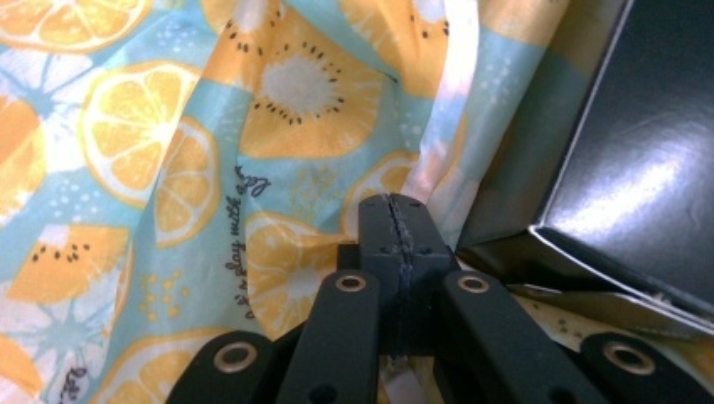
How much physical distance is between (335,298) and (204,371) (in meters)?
0.02

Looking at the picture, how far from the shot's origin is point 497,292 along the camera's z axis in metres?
0.07

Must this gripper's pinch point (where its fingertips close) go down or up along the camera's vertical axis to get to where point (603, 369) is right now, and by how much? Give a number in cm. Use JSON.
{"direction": "down", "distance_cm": 1.8}

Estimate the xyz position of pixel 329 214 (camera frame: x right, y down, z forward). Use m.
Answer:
(-0.010, 0.004, 0.130)

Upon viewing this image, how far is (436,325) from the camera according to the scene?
0.08 m

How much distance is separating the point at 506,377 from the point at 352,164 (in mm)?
90

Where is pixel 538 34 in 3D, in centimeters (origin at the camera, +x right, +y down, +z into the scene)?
(5.9, -5.5, 11.8)

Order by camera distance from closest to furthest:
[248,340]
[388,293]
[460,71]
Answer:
[248,340] < [388,293] < [460,71]

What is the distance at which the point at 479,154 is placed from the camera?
0.389ft

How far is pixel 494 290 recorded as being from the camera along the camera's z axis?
0.07 metres

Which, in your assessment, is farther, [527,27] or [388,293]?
[527,27]

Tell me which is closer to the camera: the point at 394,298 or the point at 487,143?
the point at 394,298

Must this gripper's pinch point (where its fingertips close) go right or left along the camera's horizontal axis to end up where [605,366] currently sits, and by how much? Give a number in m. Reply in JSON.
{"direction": "right", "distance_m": 0.029}

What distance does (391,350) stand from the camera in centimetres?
8.2

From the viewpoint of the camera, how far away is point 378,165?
5.02 inches

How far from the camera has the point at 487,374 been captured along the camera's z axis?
2.13 inches

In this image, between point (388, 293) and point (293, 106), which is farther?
point (293, 106)

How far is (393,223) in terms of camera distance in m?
0.09

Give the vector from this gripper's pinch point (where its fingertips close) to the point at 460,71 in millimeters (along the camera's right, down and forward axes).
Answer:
(23, -48, 1)

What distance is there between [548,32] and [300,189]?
98 millimetres

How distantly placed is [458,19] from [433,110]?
0.03 meters

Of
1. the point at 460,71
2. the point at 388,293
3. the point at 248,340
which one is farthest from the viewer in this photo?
the point at 460,71

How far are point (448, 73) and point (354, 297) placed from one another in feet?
0.26

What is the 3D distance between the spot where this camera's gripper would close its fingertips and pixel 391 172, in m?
0.02

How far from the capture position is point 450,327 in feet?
0.23

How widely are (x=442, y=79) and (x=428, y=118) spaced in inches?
0.49

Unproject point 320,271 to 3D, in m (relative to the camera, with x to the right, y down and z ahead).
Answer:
(-0.013, 0.024, 0.125)
